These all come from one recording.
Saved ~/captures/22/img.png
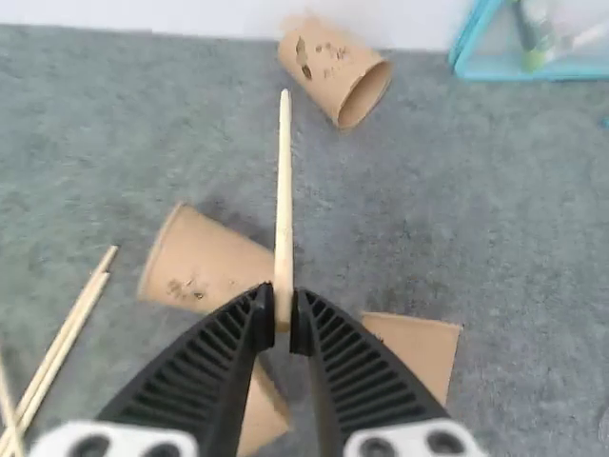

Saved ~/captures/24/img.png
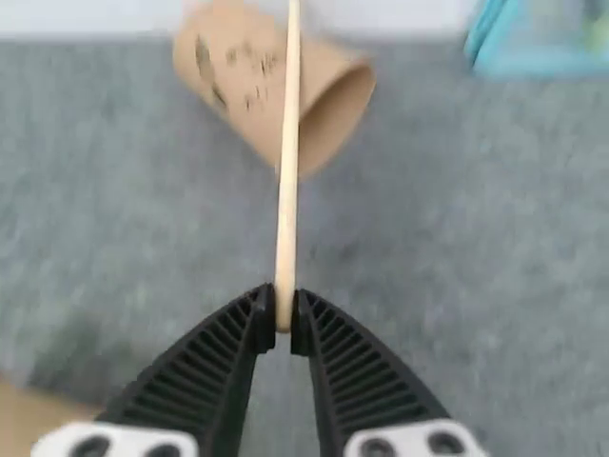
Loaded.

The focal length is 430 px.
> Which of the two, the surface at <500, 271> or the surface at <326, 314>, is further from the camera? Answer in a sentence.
The surface at <500, 271> is further away.
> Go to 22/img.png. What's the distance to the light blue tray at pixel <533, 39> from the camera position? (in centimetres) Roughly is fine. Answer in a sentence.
The depth is 44 centimeters.
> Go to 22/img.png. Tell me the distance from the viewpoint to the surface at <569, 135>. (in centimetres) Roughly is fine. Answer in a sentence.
It's 46 centimeters away.
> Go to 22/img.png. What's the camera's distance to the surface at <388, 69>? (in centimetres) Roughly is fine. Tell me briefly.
Maybe 39 centimeters.
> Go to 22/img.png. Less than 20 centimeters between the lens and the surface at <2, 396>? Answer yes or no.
No
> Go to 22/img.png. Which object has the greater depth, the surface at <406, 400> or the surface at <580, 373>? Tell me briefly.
the surface at <580, 373>
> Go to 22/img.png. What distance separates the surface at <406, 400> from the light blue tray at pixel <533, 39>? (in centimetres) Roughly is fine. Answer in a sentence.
It's about 46 centimeters.
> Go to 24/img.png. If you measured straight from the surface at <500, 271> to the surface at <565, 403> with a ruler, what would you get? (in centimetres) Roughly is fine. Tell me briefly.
approx 8 centimeters
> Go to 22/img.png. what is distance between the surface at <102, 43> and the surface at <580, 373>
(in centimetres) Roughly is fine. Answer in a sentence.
It comes to 52 centimeters.
